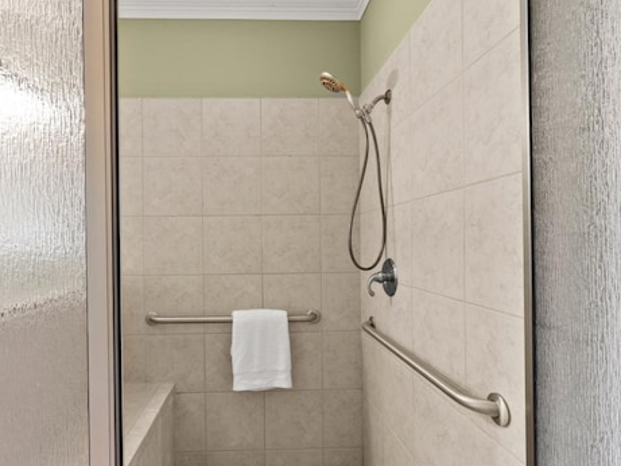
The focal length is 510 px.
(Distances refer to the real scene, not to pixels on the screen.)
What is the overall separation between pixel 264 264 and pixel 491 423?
1.33 metres

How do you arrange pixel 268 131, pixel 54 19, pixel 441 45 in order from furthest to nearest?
pixel 268 131
pixel 441 45
pixel 54 19

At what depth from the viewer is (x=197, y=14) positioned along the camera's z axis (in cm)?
225

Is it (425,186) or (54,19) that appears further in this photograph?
(425,186)

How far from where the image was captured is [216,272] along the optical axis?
2245 millimetres

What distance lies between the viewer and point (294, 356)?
2284 mm

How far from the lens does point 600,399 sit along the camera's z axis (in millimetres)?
655

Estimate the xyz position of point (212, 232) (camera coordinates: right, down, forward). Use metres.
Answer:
(-0.44, 0.00, 2.24)

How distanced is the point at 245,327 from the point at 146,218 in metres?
0.65

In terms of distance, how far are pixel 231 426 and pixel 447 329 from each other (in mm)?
1291

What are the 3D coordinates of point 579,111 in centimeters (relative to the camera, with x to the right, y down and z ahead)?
(34, -15, 69)

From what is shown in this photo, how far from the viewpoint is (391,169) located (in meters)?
1.84

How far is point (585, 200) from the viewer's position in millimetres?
684

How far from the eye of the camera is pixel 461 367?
1.26 meters

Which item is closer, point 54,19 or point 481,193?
point 54,19

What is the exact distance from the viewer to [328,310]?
2.30 metres

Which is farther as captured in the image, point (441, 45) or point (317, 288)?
point (317, 288)

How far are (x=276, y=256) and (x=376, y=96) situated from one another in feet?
2.60

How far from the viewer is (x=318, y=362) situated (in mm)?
2291

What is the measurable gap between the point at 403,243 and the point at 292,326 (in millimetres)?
781

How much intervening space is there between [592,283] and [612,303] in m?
0.04

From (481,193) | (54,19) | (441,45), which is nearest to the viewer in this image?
(54,19)

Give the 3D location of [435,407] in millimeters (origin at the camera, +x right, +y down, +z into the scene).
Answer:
(336, 472, 1420)
